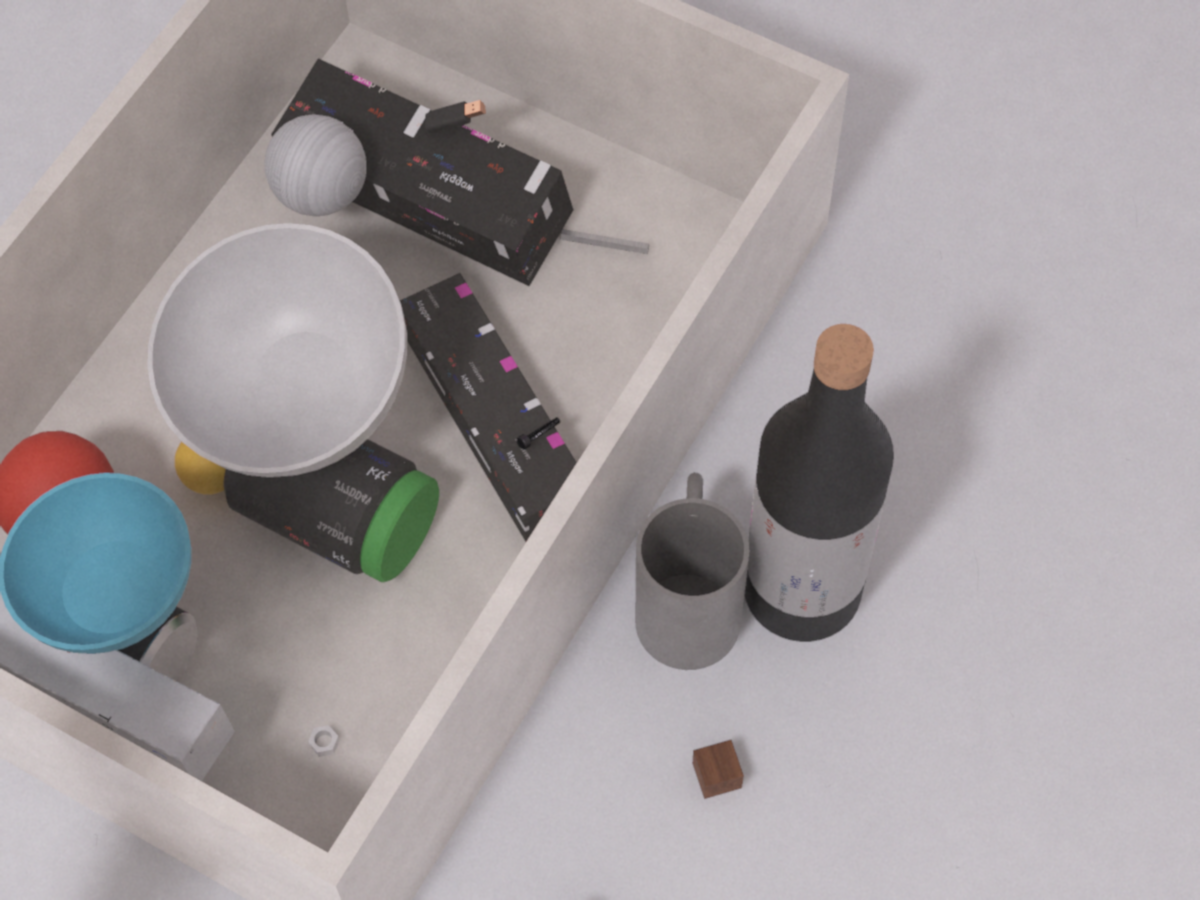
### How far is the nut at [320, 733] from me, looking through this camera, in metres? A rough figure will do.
1.3

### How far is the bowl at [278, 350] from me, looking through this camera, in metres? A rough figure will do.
1.4

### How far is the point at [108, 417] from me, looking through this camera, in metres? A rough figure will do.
1.5

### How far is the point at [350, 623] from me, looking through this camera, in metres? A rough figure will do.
1.4

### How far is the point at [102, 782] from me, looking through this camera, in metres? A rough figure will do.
1.2

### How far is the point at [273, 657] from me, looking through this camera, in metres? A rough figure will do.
1.4

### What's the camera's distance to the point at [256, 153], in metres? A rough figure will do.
1.6

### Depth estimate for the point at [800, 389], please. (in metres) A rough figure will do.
1.5

